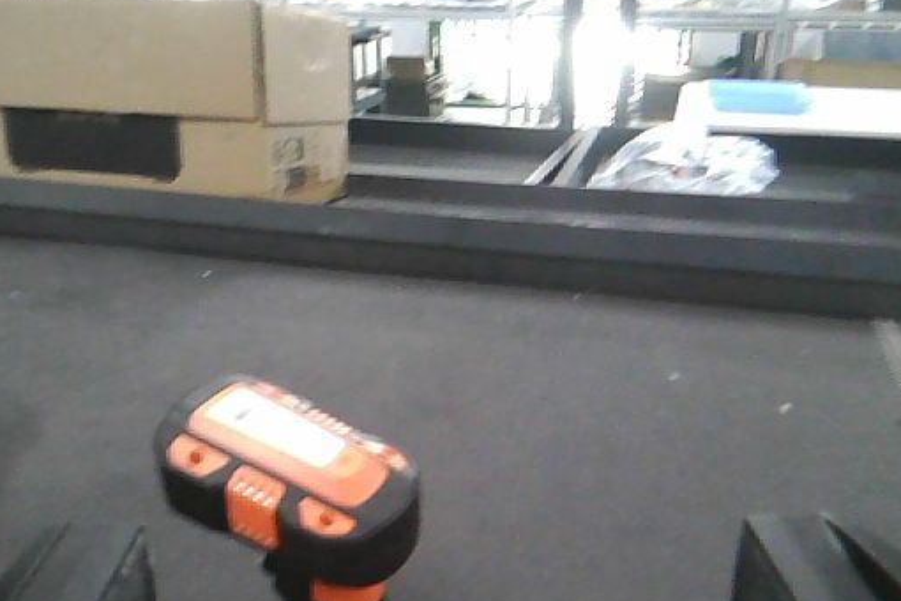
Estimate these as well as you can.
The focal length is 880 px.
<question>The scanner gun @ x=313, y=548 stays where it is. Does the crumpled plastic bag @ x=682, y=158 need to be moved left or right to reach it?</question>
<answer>Left</answer>
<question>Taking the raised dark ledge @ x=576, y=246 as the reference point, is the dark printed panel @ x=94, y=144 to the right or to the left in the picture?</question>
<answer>Left</answer>
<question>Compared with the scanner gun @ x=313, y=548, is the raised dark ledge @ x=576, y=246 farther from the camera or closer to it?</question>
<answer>Farther</answer>
